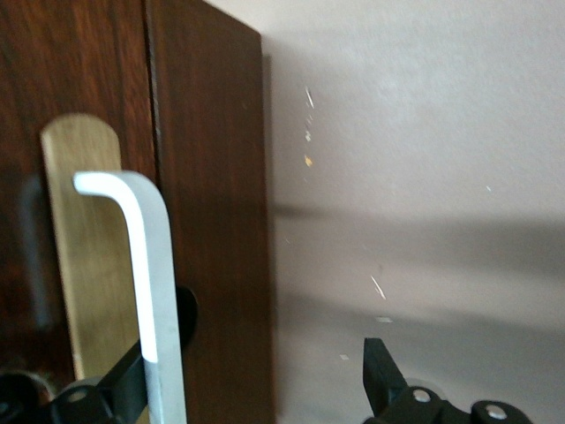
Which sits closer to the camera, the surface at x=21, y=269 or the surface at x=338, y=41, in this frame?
the surface at x=21, y=269
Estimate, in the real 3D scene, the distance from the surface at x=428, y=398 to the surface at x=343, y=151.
0.164 metres
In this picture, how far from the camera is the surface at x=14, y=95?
0.111 metres
